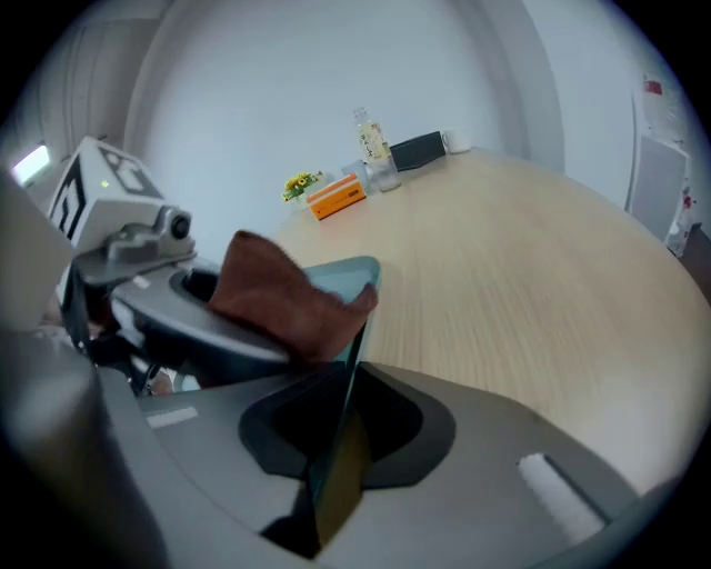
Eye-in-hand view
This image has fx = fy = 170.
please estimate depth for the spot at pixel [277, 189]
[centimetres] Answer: 88.3
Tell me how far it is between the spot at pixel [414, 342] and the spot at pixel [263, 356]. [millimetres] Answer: 96
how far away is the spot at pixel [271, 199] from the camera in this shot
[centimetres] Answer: 93.5
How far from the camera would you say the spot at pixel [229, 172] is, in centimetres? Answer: 82.3
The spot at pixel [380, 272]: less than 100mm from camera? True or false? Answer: false
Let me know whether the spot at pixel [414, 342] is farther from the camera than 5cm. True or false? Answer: true
